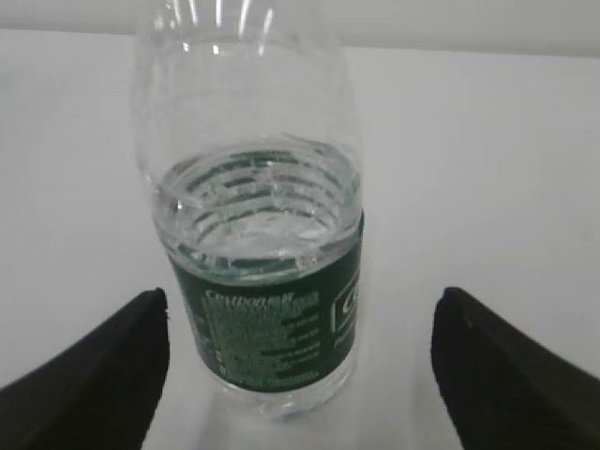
(1) Need depth of the point at (521, 65) from the camera.
Solution: approximately 15.0 inches
(2) Need depth of the point at (434, 84) from the camera.
Solution: approximately 14.4 inches
(3) Need depth of the point at (86, 177) from the camera.
Solution: approximately 11.4 inches
(4) Need depth of the point at (103, 134) from the camera.
Solution: approximately 12.9 inches
(5) Need depth of the point at (536, 192) from the camera.
Solution: approximately 10.2 inches
(6) Need depth of the point at (307, 424) from the camera.
Solution: approximately 6.6 inches
(7) Please estimate how far the point at (521, 65) lies from the point at (536, 192).
Solution: approximately 6.7 inches
(8) How far does the point at (316, 345) lie from the point of view of this shot?
Solution: approximately 5.5 inches
